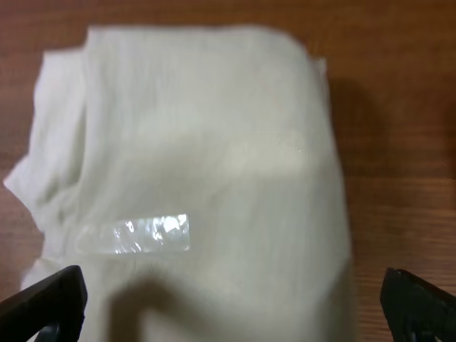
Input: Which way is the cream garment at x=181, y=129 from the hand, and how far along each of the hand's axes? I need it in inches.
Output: left 0.9 inches, then up 1.5 inches, then forward 1.5 inches
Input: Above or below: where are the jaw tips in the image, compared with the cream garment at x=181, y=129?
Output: below
